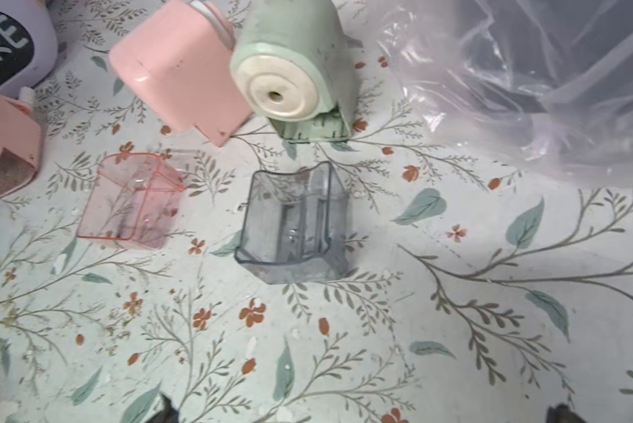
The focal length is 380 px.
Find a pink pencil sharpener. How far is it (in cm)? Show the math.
Position in the image: (172, 61)
Endpoints: (154, 109), (233, 30)
Span in pixels = √((233 − 154)² + (109 − 30)²) = 112 px
True span ≈ 7.4 cm
Depth = focal length × true span ÷ span in pixels = 380 × 7.4 ÷ 112 = 25.1 cm
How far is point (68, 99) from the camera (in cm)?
38.4
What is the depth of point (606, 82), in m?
0.147
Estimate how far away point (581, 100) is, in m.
0.158
